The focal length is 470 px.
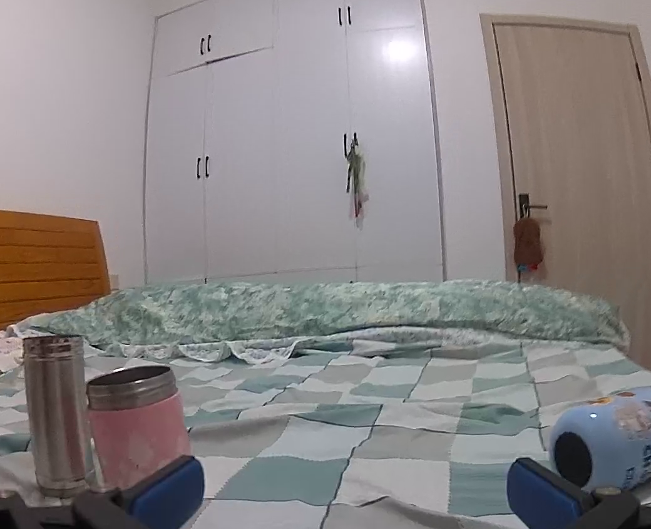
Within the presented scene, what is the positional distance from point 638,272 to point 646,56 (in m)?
1.296

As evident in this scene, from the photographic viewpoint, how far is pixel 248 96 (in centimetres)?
260.3

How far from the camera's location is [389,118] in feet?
7.812

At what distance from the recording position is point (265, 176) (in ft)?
8.357

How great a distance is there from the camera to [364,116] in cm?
241.5

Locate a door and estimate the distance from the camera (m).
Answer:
(581, 174), 2.110 m

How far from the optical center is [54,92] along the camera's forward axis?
2.011m

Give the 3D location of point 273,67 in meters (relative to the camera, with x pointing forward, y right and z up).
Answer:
(2.571, -0.317, 1.174)

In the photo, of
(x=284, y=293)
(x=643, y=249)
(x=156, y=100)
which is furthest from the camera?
(x=156, y=100)

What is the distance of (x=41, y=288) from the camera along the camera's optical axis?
1.799m

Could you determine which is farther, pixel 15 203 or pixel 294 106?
pixel 294 106

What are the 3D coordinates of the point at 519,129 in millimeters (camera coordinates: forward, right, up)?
(2203, 978, 736)

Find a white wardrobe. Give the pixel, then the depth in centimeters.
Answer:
(293, 131), 251.5 centimeters

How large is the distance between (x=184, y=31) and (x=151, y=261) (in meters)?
1.562

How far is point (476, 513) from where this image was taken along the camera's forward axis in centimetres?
29.7

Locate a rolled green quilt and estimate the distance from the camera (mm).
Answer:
(325,309), 1198 mm

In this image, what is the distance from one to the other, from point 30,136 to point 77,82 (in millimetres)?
490

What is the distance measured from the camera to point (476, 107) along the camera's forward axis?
226.6 cm

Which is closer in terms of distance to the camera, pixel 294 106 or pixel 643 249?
pixel 643 249

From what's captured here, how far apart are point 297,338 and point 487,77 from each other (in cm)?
188.5

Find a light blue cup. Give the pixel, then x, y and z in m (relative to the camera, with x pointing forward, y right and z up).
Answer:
[622,437], at (0.273, 0.218, -0.119)
